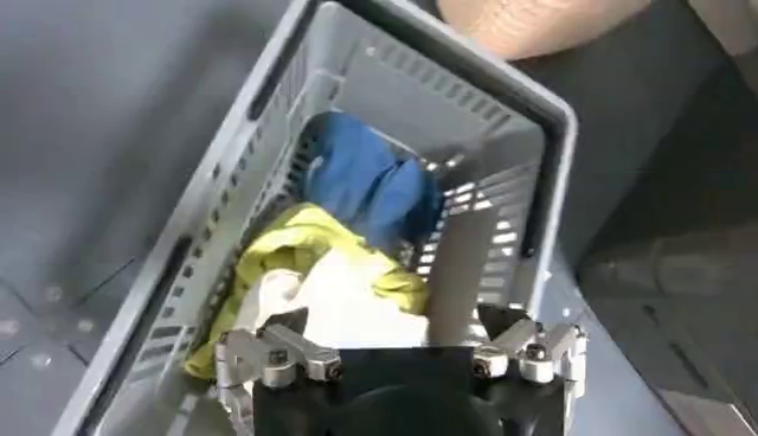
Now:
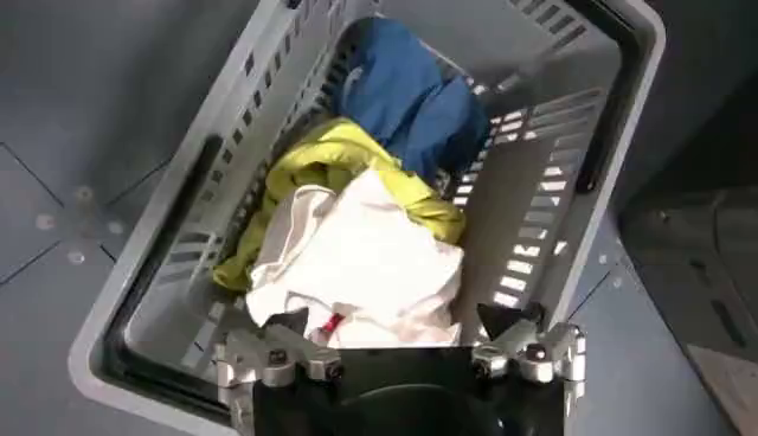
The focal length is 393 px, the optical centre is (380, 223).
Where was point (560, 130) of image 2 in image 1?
[503, 201]
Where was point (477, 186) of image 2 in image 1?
[438, 255]
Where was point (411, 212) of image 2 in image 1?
[376, 286]
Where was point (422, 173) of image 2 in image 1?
[384, 247]
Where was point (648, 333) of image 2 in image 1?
[621, 381]
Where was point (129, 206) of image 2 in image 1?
[100, 303]
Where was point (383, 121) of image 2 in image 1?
[344, 202]
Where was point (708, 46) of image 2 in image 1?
[625, 115]
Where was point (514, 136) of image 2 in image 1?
[465, 207]
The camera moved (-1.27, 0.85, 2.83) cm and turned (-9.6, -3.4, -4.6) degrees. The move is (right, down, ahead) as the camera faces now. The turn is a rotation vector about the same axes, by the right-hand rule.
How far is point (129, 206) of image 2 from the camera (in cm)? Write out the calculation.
In image 1: (100, 303)
Lens distortion: small
Without the rotation = (100, 303) rotated by (9.6, 3.4, 4.6) degrees = (135, 214)
Parallax in y = 214 - 206 = 8 px, too small to triangulate
Depth: about 41.6 cm
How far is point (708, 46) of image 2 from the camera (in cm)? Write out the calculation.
In image 1: (625, 115)
Lens distortion: small
Without the rotation = (625, 115) rotated by (9.6, 3.4, 4.6) degrees = (687, 57)
Parallax in x = 687 - 708 = -21 px
Pixels from centre = 687 - 380 = 307 px
Depth = (focal length * move right - pixels from centre * move ahead) / parallax = (393 * (-1.27) - 307 * 2.83) / (-21) = (-499.11 - 868.81) / (-21) = -1367.92 / (-21) = 65.1 cm
